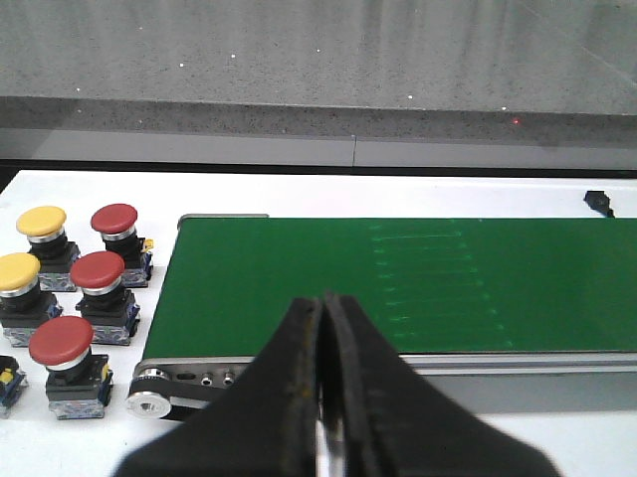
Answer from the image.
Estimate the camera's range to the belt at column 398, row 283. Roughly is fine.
38 centimetres
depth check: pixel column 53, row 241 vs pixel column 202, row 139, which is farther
Pixel column 202, row 139
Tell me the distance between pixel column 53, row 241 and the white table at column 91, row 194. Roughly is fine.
16 centimetres
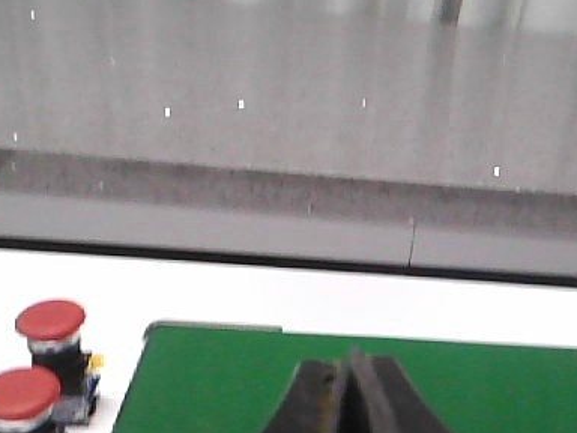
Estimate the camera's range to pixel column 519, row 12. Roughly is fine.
106 centimetres
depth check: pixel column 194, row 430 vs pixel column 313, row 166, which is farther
Pixel column 313, row 166
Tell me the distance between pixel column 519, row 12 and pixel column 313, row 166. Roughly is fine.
62 centimetres
